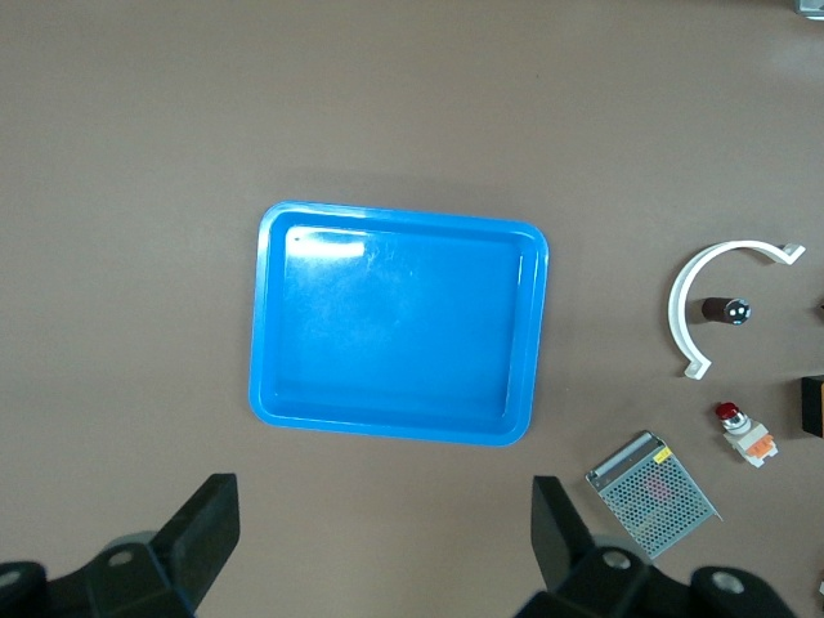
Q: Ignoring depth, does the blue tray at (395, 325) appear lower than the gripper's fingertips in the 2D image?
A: No.
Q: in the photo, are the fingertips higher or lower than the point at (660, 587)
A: Higher.
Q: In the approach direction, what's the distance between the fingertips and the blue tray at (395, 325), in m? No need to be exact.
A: About 0.45 meters.
